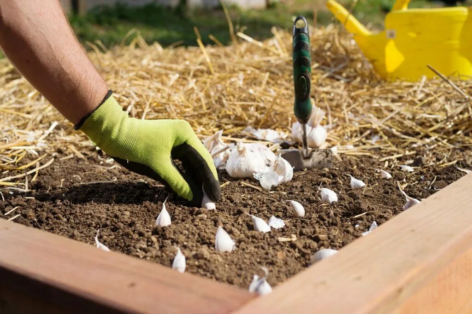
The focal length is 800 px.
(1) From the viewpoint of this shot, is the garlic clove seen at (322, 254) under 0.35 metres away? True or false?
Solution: False
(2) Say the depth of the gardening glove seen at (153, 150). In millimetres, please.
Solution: Around 999 millimetres
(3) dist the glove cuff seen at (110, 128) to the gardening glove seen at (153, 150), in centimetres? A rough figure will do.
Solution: Around 6 centimetres
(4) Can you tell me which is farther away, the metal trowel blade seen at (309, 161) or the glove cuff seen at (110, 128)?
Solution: The metal trowel blade
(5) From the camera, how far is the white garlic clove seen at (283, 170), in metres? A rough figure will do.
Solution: Around 1.09 metres
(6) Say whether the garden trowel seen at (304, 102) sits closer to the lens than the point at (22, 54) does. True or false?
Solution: False
